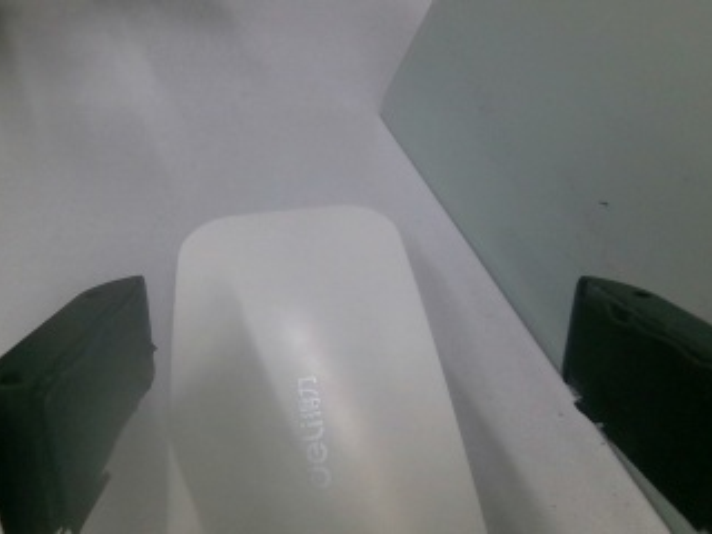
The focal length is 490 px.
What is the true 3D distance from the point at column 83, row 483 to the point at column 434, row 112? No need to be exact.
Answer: approximately 6 inches
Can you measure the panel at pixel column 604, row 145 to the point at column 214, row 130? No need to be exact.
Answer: approximately 5 inches
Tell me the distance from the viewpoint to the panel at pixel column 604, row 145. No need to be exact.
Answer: approximately 5 inches
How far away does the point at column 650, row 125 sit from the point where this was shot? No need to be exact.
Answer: approximately 5 inches
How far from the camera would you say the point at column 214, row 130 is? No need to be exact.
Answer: approximately 7 inches
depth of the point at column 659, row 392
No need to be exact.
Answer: approximately 3 inches
